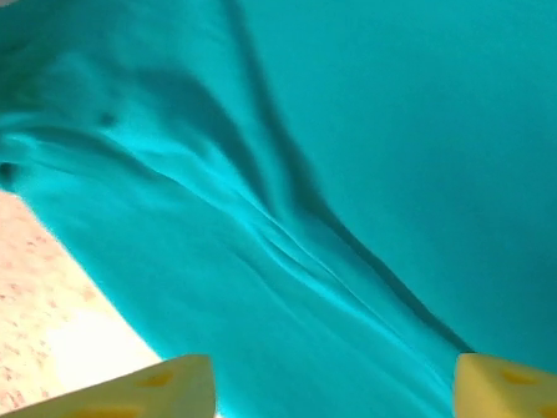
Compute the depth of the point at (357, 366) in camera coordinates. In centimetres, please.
19.4
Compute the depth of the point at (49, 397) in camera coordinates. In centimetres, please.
22.7
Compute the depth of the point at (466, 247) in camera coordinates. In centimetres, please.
19.5
